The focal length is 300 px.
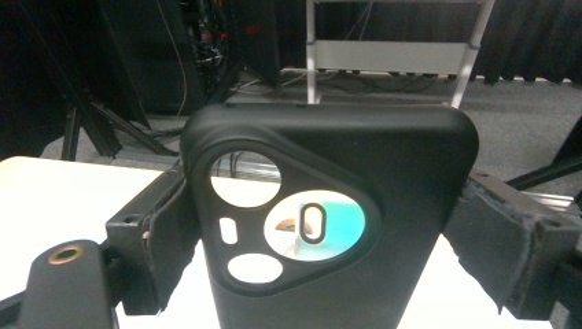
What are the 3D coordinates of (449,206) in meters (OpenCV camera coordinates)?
(0.044, 0.012, 0.083)

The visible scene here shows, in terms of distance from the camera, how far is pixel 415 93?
1.80 meters

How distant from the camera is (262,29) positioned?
1508 millimetres

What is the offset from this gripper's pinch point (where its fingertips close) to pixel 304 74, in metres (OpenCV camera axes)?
(0.084, -0.608, 1.900)

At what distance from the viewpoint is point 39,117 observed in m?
1.26

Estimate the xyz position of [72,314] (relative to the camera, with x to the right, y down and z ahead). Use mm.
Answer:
(-35, 24, 48)

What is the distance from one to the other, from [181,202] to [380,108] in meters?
0.06

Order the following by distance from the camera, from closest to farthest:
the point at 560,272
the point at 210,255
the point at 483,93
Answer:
the point at 560,272, the point at 210,255, the point at 483,93

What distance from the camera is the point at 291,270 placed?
0.298ft

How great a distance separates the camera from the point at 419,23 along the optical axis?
1.62m

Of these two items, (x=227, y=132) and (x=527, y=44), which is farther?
(x=527, y=44)

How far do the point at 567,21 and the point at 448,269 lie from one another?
1988 mm

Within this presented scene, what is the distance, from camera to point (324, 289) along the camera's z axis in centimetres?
9.6

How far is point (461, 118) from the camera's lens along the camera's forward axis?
0.241 ft

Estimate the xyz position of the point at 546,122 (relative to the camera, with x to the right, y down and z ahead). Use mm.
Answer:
(1329, -213, 1533)

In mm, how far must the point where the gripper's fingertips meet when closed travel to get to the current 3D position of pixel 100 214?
391

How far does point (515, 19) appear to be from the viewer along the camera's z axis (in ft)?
5.29

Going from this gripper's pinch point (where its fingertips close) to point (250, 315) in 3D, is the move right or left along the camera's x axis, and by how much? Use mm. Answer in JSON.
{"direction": "left", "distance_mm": 23}

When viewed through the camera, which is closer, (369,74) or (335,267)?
(335,267)

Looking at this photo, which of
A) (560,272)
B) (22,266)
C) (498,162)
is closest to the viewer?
(560,272)

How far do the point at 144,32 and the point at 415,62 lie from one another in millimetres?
1238

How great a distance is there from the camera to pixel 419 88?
1.84 m

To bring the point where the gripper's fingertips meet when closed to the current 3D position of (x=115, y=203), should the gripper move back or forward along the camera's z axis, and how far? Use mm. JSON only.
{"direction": "forward", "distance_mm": 316}

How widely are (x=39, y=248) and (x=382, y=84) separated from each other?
1.89 meters

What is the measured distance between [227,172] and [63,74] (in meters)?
0.78

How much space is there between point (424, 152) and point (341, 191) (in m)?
0.02

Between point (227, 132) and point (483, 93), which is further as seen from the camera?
point (483, 93)
